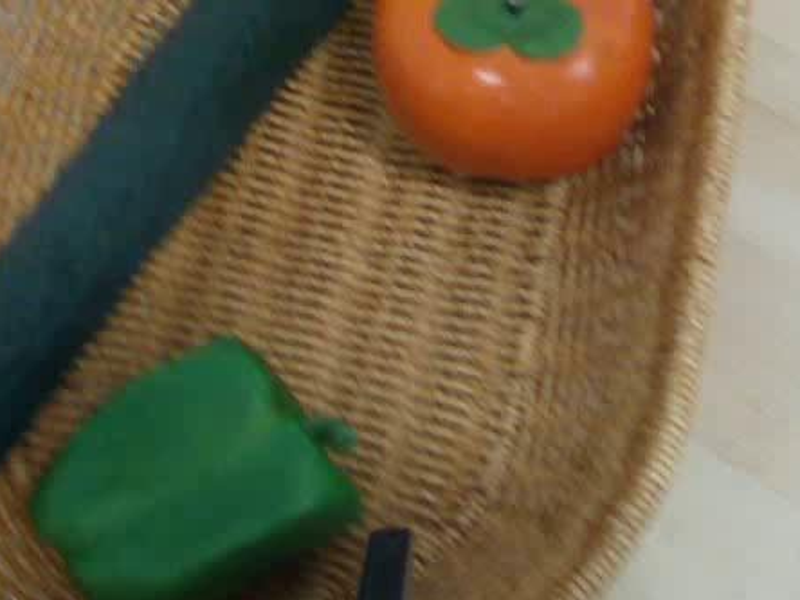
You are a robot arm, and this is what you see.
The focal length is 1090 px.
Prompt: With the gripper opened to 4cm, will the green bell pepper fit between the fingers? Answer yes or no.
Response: No

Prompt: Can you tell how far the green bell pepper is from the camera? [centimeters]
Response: 28.7cm

